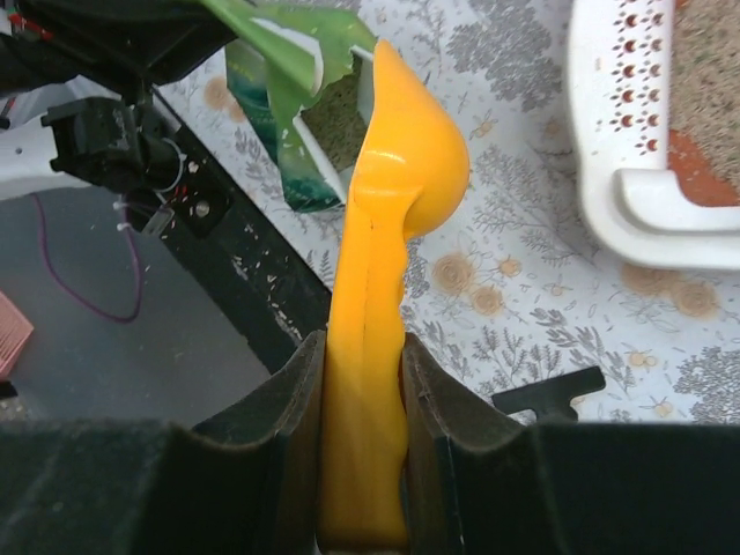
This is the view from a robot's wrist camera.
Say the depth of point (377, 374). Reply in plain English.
It's about 0.122 meters away.
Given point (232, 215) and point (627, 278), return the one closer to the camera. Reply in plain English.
Point (627, 278) is closer.
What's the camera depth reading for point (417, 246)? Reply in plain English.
It's about 0.463 meters away.
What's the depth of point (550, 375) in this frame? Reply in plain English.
About 0.422 meters from the camera.
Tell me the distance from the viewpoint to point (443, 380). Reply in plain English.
0.100 meters, roughly.
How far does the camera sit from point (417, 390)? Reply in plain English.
Point (417, 390) sits about 0.095 meters away.
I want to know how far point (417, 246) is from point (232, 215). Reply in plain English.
~0.233 meters
